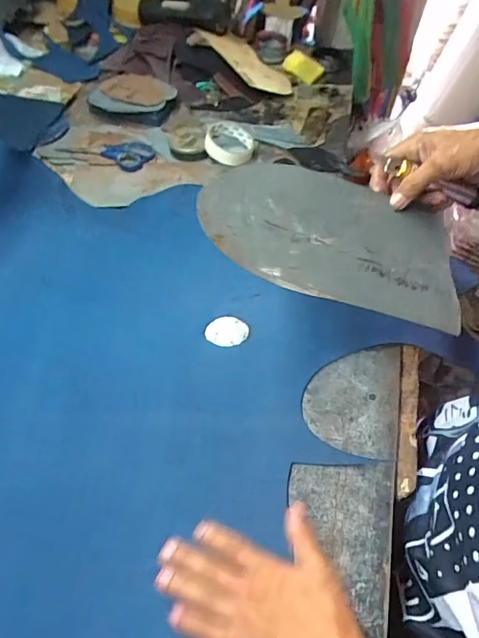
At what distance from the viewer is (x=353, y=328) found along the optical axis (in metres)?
0.535

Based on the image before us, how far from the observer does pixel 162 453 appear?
0.470 m

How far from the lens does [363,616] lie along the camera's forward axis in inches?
14.97

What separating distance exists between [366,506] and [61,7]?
4.153 ft

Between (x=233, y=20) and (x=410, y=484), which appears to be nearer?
(x=410, y=484)

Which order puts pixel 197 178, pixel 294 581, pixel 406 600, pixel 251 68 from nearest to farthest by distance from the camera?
pixel 294 581, pixel 406 600, pixel 197 178, pixel 251 68

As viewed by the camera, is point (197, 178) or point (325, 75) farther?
point (325, 75)

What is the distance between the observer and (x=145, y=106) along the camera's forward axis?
0.866 metres

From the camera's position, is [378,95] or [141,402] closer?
[141,402]

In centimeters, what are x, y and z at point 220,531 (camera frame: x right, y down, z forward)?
(-1.8, 19.5, 41.0)

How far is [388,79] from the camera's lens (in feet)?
3.314

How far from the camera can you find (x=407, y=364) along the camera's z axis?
0.522 metres

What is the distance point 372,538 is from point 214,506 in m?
0.150

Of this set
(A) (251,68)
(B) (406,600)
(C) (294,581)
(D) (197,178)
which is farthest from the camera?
(A) (251,68)

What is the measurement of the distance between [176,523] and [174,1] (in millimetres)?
992

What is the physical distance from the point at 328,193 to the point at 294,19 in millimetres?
817

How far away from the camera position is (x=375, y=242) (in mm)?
457

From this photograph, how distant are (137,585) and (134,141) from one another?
0.714m

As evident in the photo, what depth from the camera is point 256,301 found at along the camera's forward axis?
1.854ft

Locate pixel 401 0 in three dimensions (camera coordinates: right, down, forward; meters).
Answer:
(0.339, -0.667, 0.934)

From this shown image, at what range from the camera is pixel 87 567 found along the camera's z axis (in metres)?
0.402

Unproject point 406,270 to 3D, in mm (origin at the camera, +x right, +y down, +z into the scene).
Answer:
(173, -50, 460)

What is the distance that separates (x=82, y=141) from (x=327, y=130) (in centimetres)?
47.2
